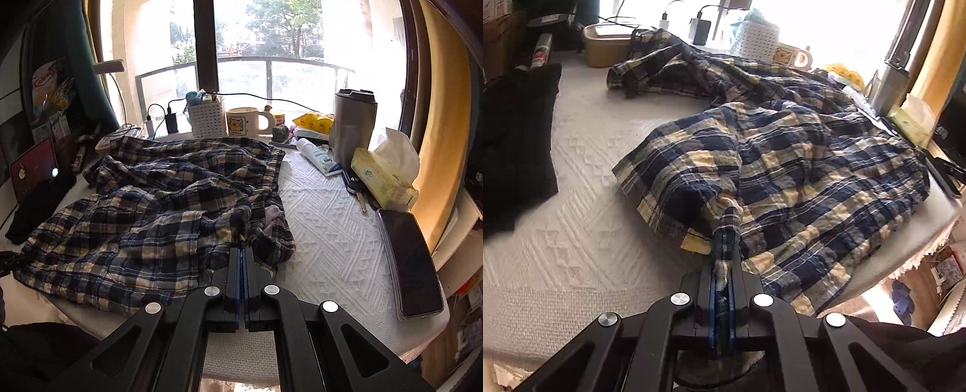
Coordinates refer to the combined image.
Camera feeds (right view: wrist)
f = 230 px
**Question:** Depth of the white textured table cover seen at (572, 217) from the viewer (cm)? Number only.
**Answer:** 14.3

**Question:** Please report the distance between the lens and the point at (861, 132). [cm] Number only.
**Answer:** 30.6

**Question:** Report the depth value at the point at (528, 146). [cm] Number only.
**Answer:** 14.7

